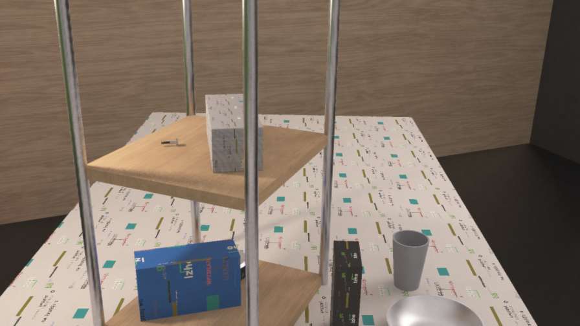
- Depth reading at the box at (345, 283)?
- 0.900 meters.
- Estimate how far from the lens the cup at (408, 258) is.
- 1.079 meters.
- which one closer to camera, the point at (235, 275) or the point at (144, 182)?
- The point at (144, 182).
- Guess how far the point at (153, 169) is from the lens.
- 0.864 meters.
- Given the point at (142, 223) and the point at (216, 321), return the one farther from the camera.
- The point at (142, 223).
- Along the viewing direction, how far away is the point at (116, 231)?
- 1.312 meters.
- If I'm looking through this camera, how far away is the point at (231, 268)?
- 0.997 meters.
